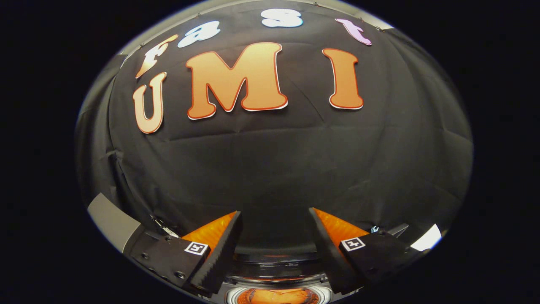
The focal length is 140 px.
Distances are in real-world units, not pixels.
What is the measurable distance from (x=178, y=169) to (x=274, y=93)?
22.25 inches

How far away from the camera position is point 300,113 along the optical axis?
45.0 centimetres

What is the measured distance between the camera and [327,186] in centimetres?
56.5

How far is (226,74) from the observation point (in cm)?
38.5

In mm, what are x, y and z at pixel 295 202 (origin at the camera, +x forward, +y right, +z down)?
(587, 102, 259)

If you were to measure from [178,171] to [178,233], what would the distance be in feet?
2.656

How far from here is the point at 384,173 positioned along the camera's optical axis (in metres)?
0.564

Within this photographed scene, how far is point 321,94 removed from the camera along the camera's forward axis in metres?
0.426

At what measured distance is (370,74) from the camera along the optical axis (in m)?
0.385

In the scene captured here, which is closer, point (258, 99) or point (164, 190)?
point (258, 99)

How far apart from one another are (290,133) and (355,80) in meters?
0.394

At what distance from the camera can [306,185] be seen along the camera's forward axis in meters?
0.556

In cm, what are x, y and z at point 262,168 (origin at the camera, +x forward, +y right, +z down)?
(52.0, -4.3, 6.2)

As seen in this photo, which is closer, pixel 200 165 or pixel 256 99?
pixel 256 99

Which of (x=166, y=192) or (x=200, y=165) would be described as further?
(x=166, y=192)

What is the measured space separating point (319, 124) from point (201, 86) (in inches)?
18.63

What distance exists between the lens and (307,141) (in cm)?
48.7

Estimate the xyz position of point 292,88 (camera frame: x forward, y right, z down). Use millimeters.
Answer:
(417, 66, -261)

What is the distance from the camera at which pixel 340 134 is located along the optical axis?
18.92 inches

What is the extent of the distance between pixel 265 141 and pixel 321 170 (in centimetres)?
26.5

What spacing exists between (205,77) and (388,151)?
0.920 m
